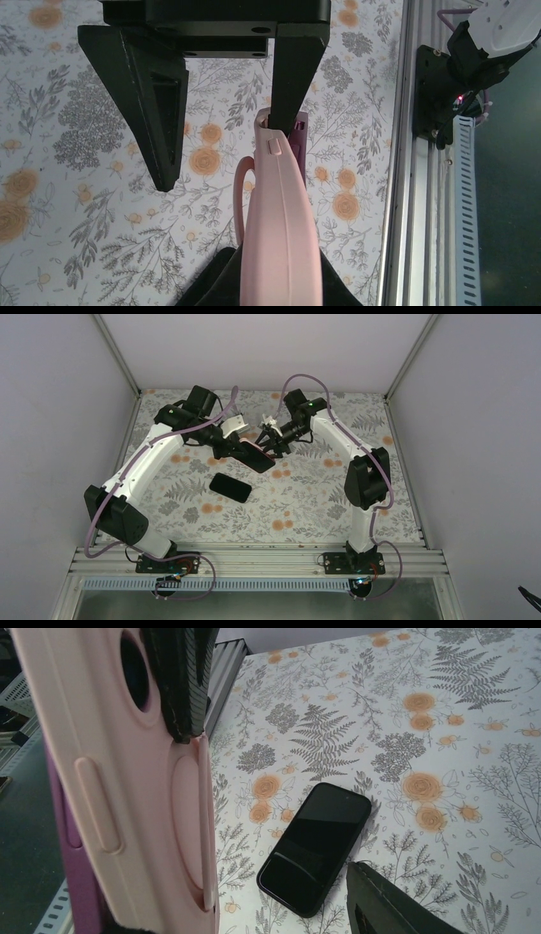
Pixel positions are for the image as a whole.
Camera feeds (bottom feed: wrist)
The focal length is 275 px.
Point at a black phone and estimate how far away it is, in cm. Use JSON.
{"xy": [316, 845], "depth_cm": 30.5}
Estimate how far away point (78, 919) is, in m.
0.053
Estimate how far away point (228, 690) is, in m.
0.553
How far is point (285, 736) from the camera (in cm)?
43.0
